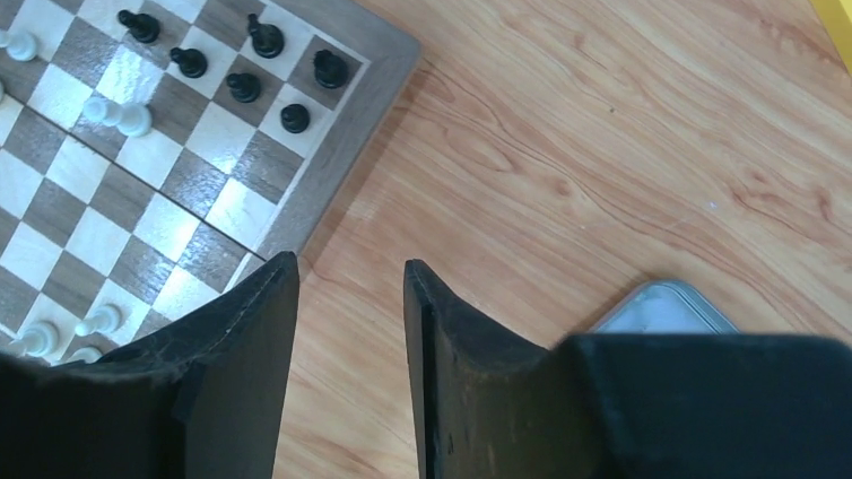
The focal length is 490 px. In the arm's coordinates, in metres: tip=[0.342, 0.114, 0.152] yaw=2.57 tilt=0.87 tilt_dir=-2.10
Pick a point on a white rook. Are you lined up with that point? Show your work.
White rook: pixel (104, 112)
Going straight down, the gripper lands at: (373, 233)
Offset right in the picture ≈ -0.148 m
Offset up in the picture ≈ 0.069 m
Picture right, in the arm's axes = (cos(yaw), sin(yaw)) = (cos(2.57), sin(2.57)) = (-0.841, 0.541)
Picture up, in the arm's axes = (-sin(yaw), cos(yaw)) = (-0.541, -0.841)
Move = offset right × picture right + offset up × picture up = -0.148 × (-0.841, 0.541) + 0.069 × (-0.541, -0.841) = (0.087, -0.138) m
New position = tip + move = (0.342, 0.114) + (0.087, -0.138) = (0.429, -0.024) m
Length of the move = √(0.087² + (-0.138)²) = 0.163 m
Lined up (within 0.02 m)? 0.163 ≥ 0.02, so no
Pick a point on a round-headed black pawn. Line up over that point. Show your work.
Round-headed black pawn: pixel (188, 57)
Going straight down, the gripper lands at: (373, 233)
Offset right in the picture ≈ -0.094 m
Offset up in the picture ≈ 0.094 m
Picture right, in the arm's axes = (cos(yaw), sin(yaw)) = (cos(2.57), sin(2.57)) = (-0.841, 0.541)
Picture up, in the arm's axes = (-sin(yaw), cos(yaw)) = (-0.541, -0.841)
Move = offset right × picture right + offset up × picture up = -0.094 × (-0.841, 0.541) + 0.094 × (-0.541, -0.841) = (0.028, -0.130) m
New position = tip + move = (0.342, 0.114) + (0.028, -0.130) = (0.370, -0.016) m
Length of the move = √(0.028² + (-0.130)²) = 0.133 m
Lined up already (within 0.02 m)? 0.133 ≥ 0.02, so no
